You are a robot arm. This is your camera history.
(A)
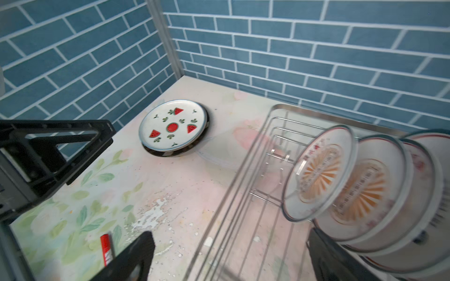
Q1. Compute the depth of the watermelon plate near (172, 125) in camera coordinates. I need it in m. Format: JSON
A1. {"result_m": 0.508}

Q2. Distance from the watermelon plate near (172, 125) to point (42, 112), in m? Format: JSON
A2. {"result_m": 0.343}

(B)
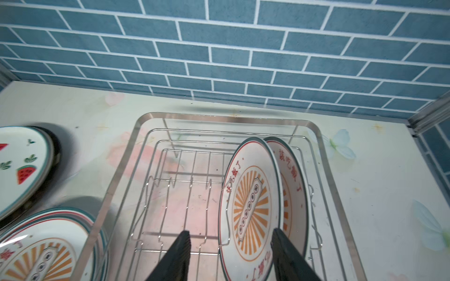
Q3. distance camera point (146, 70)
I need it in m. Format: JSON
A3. {"result_m": 0.420}

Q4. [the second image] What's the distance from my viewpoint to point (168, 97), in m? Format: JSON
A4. {"result_m": 0.457}

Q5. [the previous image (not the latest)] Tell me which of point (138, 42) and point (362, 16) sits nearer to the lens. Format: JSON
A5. {"result": "point (362, 16)"}

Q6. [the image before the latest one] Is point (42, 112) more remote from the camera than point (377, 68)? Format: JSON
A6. {"result": true}

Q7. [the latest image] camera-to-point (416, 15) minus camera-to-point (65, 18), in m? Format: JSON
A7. {"result_m": -0.066}

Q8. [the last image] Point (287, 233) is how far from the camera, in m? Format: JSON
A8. {"result_m": 0.175}

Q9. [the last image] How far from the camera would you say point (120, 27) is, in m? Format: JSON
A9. {"result_m": 0.340}

